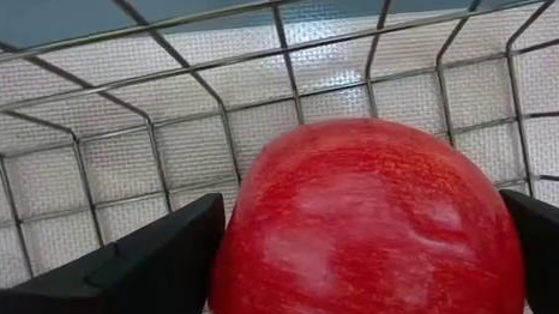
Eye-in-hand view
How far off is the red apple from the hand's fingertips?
approximately 3.8 cm
